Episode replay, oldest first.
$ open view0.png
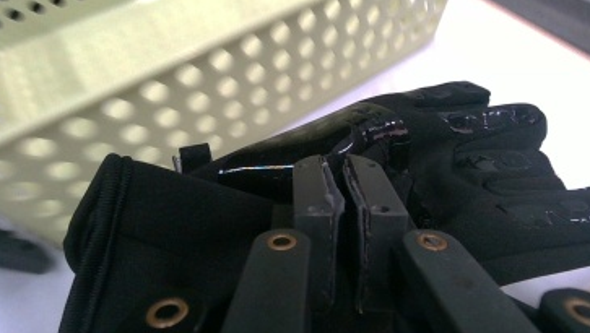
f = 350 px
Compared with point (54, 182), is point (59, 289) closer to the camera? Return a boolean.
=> False
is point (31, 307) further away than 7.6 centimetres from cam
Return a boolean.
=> True
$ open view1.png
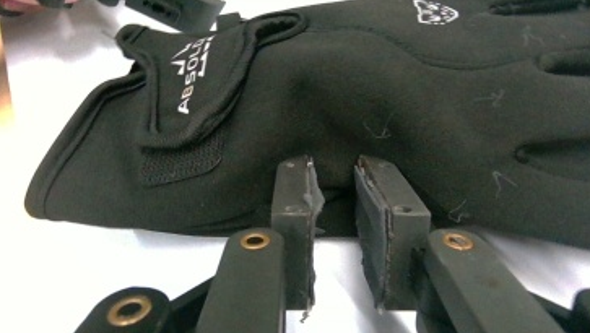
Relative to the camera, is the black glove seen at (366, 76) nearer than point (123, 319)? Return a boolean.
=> False
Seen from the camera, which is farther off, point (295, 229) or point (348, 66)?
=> Point (348, 66)
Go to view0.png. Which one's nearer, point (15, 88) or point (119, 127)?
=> Point (119, 127)
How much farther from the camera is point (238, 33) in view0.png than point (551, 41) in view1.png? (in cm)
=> 4.1 centimetres
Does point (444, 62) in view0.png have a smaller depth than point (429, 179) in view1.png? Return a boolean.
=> False
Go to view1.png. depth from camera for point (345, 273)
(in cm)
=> 10.1 centimetres
